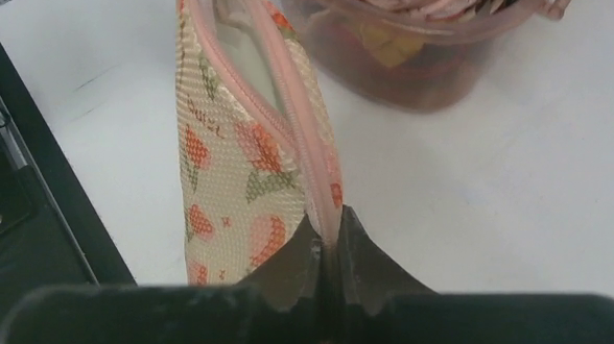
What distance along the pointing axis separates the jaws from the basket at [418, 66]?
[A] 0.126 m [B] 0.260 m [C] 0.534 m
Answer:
[B]
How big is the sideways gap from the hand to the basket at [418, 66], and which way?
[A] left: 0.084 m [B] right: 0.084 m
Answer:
[B]
